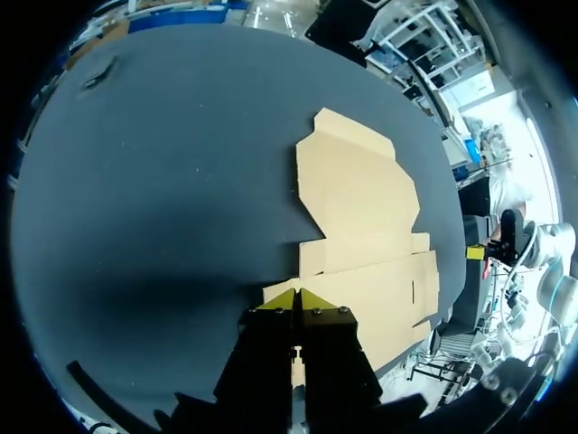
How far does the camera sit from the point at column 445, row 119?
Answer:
842 millimetres
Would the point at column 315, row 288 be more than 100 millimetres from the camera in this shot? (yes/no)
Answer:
yes
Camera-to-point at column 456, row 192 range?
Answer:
523 millimetres
